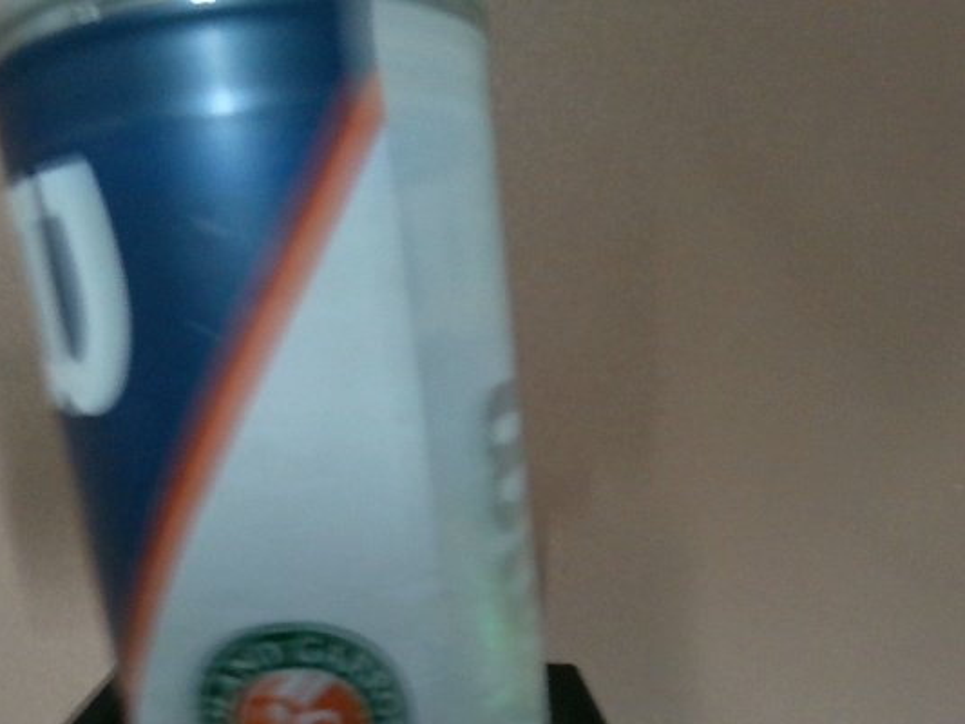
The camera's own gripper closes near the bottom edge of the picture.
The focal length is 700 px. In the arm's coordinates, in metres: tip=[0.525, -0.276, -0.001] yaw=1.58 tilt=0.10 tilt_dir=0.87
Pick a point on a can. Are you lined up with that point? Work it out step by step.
Can: pixel (254, 189)
Spot straight below the gripper: (350, 693)
Offset right in the picture: about -0.008 m
Offset up in the picture: about 0.102 m
Picture right, in the arm's axes = (cos(yaw), sin(yaw)) = (cos(1.58), sin(1.58)) = (-0.009, 1.000)
Picture up, in the arm's axes = (-sin(yaw), cos(yaw)) = (-1.000, -0.009)
Move = offset right * picture right + offset up * picture up = -0.008 * (-0.009, 1.000) + 0.102 * (-1.000, -0.009) = (-0.102, -0.009) m
New position = tip + move = (0.525, -0.276) + (-0.102, -0.009) = (0.423, -0.285) m
Distance to move = sqrt((-0.102)^2 + (-0.009)^2) = 0.102 m
Lined up (within 0.02 m)? 0.102 >= 0.02, so no
